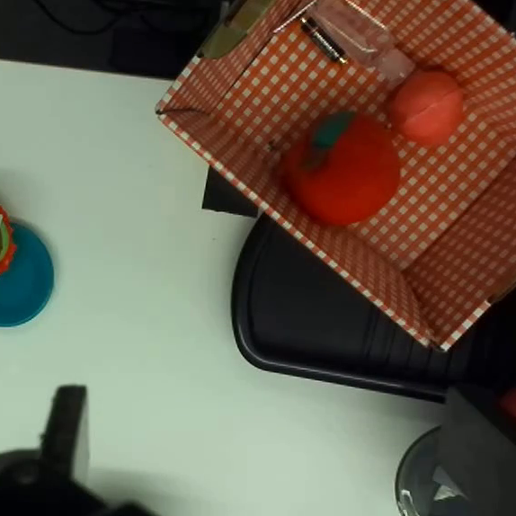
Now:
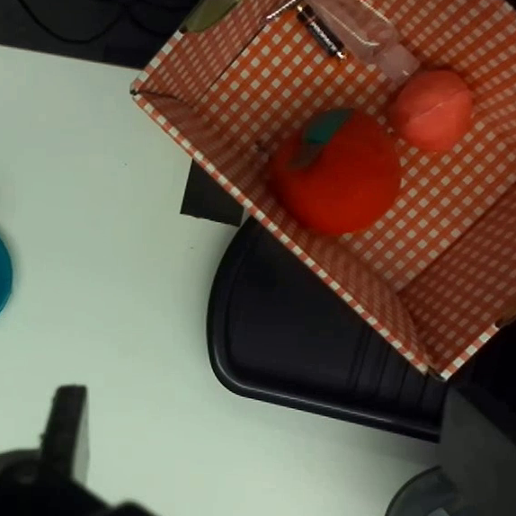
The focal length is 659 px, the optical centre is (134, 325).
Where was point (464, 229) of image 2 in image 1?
[460, 212]
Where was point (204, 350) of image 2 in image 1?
[229, 331]
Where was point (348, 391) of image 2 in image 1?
[361, 360]
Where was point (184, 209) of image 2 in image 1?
[205, 204]
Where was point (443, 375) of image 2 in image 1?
[443, 346]
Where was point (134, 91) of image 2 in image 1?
[159, 111]
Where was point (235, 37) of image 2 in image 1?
[246, 51]
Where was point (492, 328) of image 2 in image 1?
[484, 304]
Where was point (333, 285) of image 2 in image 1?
[343, 273]
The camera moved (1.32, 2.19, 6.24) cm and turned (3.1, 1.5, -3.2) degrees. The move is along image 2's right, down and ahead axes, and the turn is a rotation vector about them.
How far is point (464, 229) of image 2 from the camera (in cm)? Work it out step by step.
Same point in image 1: (460, 212)
Lens distortion: small
Without the rotation = (460, 212) rotated by (-3.1, -1.5, 3.2) degrees = (441, 267)
Shift in y = 267 - 229 = 38 px
Pixels from centre = 267 - 325 = -58 px
Depth = (focal length * move down - pixels from centre * move ahead) / shift = (659 * 2.19 - (-58) * 6.24) / 38 = (1443.21 - (-361.92)) / 38 = 1805.13 / 38 = 47.5 cm
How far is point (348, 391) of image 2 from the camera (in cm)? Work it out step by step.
Same point in image 1: (361, 360)
Lens distortion: small
Without the rotation = (361, 360) rotated by (-3.1, -1.5, 3.2) degrees = (340, 408)
Shift in y = 408 - 391 = 17 px
Pixels from centre = 408 - 325 = 83 px
Depth = (focal length * move down - pixels from centre * move ahead) / shift = (659 * 2.19 - 83 * 6.24) / 17 = (1443.21 - 517.92) / 17 = 925.29 / 17 = 54.4 cm
